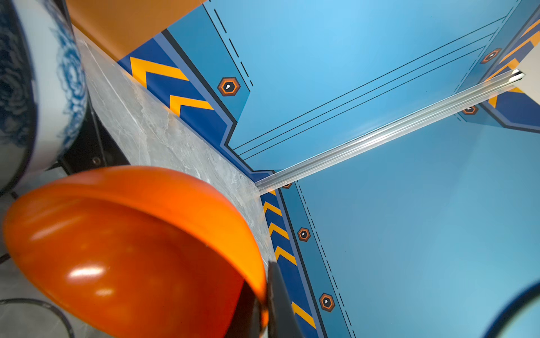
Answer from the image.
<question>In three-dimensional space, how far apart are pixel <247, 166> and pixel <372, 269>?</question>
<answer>0.498 m</answer>
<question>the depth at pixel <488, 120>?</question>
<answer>Looks like 0.623 m.</answer>
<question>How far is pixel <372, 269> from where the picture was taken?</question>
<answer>Pixel <372, 269> sits about 0.581 m away.</answer>
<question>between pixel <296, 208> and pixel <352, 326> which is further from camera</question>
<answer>Farther: pixel <296, 208></answer>
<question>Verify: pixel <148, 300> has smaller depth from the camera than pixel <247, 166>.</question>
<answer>yes</answer>
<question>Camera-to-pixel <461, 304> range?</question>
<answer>That's 0.492 m.</answer>
